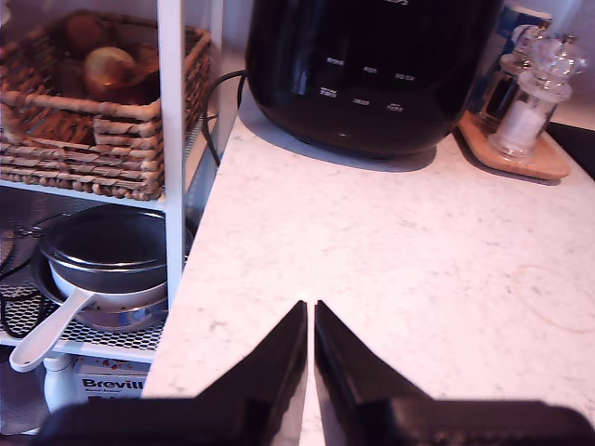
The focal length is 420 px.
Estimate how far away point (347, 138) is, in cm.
41.6
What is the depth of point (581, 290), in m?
0.349
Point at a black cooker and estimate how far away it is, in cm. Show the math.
Pixel: (372, 65)
Opposite edges: (247, 78), (472, 78)
Span in the image = 472 - 247 = 225 px
True span ≈ 21.4 cm
Depth = focal length · true span / span in the image = 420 · 21.4 / 225 = 39.9 cm
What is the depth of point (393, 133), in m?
0.405
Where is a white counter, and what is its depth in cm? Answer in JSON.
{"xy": [390, 252], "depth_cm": 34.0}
